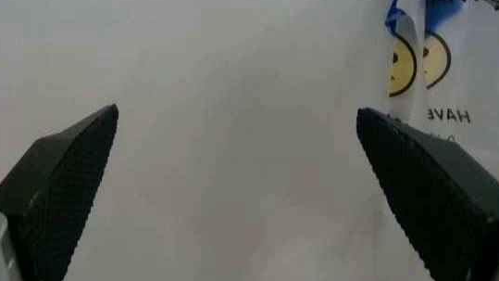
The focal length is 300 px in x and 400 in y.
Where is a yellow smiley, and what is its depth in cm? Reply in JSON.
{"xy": [404, 68], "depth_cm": 50.2}
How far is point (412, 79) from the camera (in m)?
0.506
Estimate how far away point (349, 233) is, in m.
0.576
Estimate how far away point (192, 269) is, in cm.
61.2
